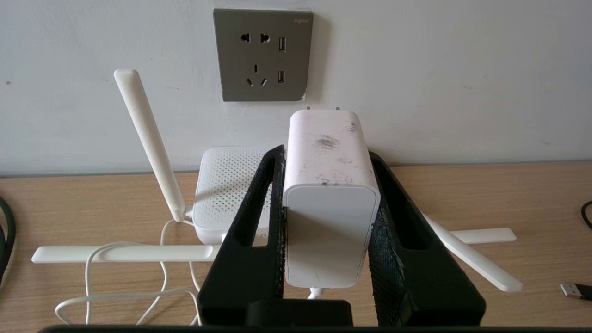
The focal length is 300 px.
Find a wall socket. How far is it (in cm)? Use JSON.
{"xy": [264, 37], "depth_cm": 26.8}
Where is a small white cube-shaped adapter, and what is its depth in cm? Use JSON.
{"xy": [331, 193], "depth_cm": 9.0}
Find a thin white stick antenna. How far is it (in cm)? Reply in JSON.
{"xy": [128, 80], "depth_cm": 18.3}
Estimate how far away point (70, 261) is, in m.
0.247
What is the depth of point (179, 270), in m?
0.276
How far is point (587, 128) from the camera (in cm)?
40.0
